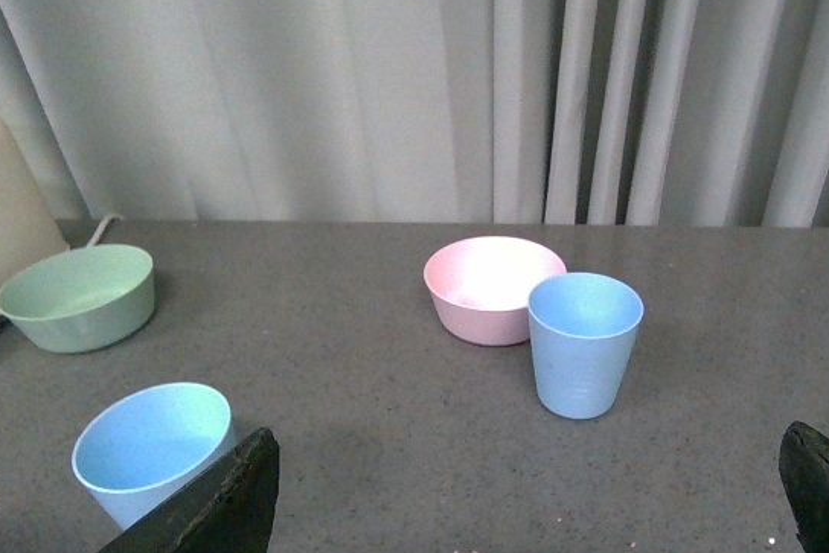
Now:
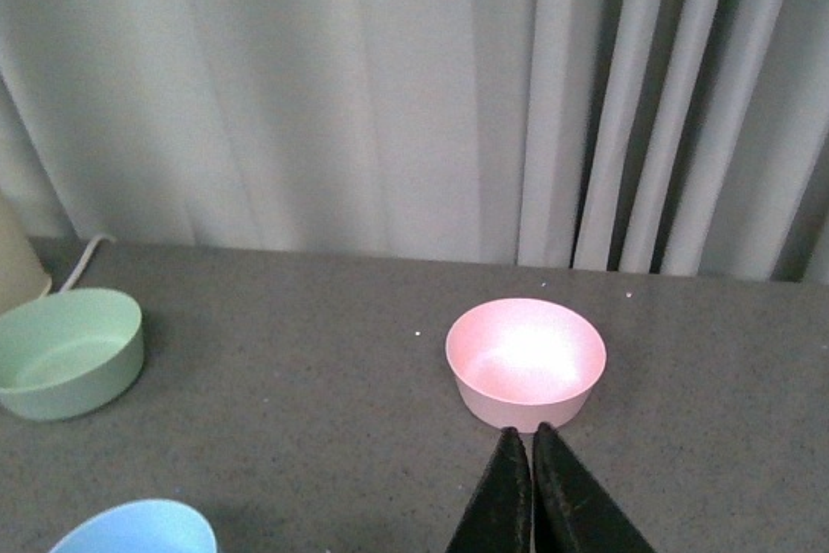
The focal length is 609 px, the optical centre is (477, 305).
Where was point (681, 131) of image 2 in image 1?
[631, 87]
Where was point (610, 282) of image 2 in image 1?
[578, 232]
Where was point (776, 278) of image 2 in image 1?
[730, 223]
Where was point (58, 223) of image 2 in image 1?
[74, 203]
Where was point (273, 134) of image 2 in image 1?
[267, 110]
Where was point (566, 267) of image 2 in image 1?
[538, 222]
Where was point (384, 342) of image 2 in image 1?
[372, 284]
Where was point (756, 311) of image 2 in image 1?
[711, 250]
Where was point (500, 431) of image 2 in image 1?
[476, 346]
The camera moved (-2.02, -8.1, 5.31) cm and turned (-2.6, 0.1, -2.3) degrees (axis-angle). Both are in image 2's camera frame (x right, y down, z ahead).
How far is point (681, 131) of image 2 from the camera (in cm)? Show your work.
Match in image 1: (631, 87)
Lens distortion: small
Corrected for the turn = (631, 87) rotated by (2.6, -0.1, 2.3) degrees = (642, 62)
Disparity in y = 62 − 131 = -69 px
Pixels from centre = 62 − 305 = -243 px
Depth = (focal length × move down − pixels from centre × move ahead) / disparity = (609 × (-8.1) − (-243) × 5.31) / (-69) = (-4932.9 − (-1290.33)) / (-69) = -3642.57 / (-69) = 52.8 cm
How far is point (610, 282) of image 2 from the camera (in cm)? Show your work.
Match in image 1: (578, 232)
Lens distortion: small
Corrected for the turn = (578, 232) rotated by (2.6, -0.1, 2.3) degrees = (581, 208)
Disparity in y = 208 − 282 = -74 px
Pixels from centre = 208 − 305 = -97 px
Depth = (focal length × move down − pixels from centre × move ahead) / disparity = (609 × (-8.1) − (-97) × 5.31) / (-74) = (-4932.9 − (-515.07)) / (-74) = -4417.83 / (-74) = 59.7 cm
